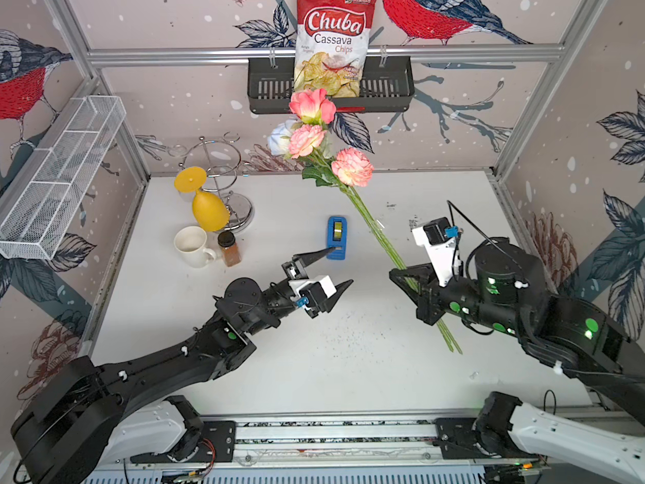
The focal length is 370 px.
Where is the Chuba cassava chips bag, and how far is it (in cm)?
(331, 45), 85.7 cm
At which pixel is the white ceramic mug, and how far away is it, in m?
(190, 240), 0.989 m
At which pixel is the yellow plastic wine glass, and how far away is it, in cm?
(209, 212), 92.1 cm
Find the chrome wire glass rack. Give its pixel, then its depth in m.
(219, 159), 1.234 m
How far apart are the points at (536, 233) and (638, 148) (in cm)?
40.6
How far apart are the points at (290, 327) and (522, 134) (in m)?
0.90
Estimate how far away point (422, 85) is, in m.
1.04
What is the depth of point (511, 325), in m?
0.47
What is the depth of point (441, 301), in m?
0.54
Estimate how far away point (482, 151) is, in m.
1.22
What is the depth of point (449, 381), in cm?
83.0
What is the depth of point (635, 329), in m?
0.77
